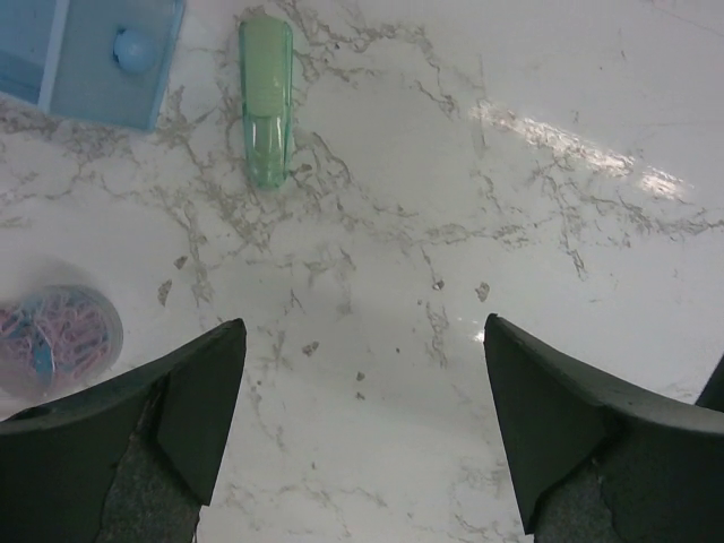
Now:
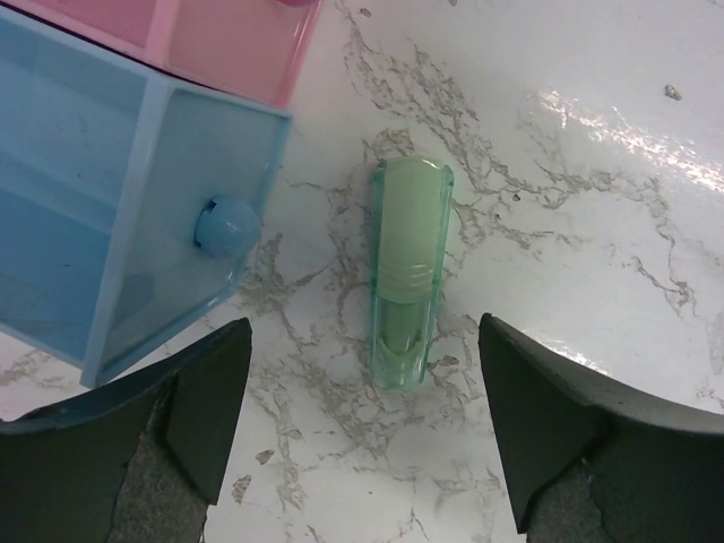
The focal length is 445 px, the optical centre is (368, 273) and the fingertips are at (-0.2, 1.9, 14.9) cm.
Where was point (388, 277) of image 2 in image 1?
[252, 98]
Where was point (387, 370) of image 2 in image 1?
[259, 171]
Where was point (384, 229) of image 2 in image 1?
[246, 64]
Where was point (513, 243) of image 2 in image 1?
[338, 78]
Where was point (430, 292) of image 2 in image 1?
[284, 110]
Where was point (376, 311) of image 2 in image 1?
[249, 129]
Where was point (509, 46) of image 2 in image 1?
out of view
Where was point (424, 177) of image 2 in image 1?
[271, 29]
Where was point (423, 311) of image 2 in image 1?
[279, 123]
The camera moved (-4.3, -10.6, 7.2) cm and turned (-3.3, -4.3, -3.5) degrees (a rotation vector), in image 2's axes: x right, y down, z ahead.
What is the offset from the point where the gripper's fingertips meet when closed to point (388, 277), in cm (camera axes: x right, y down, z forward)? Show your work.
Same point in image 1: (252, 98)
Lens distortion: small
With the camera's turn undone = (252, 98) rotated by (3.3, 4.3, 3.5) degrees = (296, 65)
Disparity in y = 65 − 277 = -212 px
Pixels from centre = 65 − 273 = -208 px
Depth = (focal length × move down − pixels from centre × move ahead) ÷ disparity = (445 × (-10.6) − (-208) × 7.2) ÷ (-212) = (-4717 − (-1497.6)) ÷ (-212) = -3219.4 ÷ (-212) = 15.2 cm
Right of the camera = (x − centre x) × depth ÷ focal length = (388 − 368) × 15.2 ÷ 445 = 0.7 cm
Down from the camera = (y − centre y) × depth ÷ focal length = (277 − 273) × 15.2 ÷ 445 = 0.1 cm
From the fingertips = (right, down, depth) − fingertips = (0.7, 0.1, 15.2) − (-0.2, 1.9, 14.9) = (0.9, -1.8, 0.3) cm
Would closing now pinch that exact spot? no
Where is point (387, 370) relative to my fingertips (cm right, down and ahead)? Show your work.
Same point in image 1: (259, 171)
Lens distortion: small
With the camera's turn undone = (259, 171) rotated by (3.3, 4.3, 3.5) degrees = (300, 140)
Disparity in y = 140 − 370 = -230 px
Pixels from centre = 140 − 273 = -133 px
Depth = (focal length × move down − pixels from centre × move ahead) ÷ disparity = (445 × (-10.6) − (-133) × 7.2) ÷ (-230) = (-4717 − (-957.6)) ÷ (-230) = -3759.4 ÷ (-230) = 16.3 cm
Right of the camera = (x − centre x) × depth ÷ focal length = (387 − 368) × 16.3 ÷ 445 = 0.7 cm
Down from the camera = (y − centre y) × depth ÷ focal length = (370 − 273) × 16.3 ÷ 445 = 3.6 cm
From the fingertips = (right, down, depth) − fingertips = (0.7, 3.6, 16.3) − (-0.2, 1.9, 14.9) = (0.9, 1.7, 1.4) cm
Would closing now pinch that exact spot? no
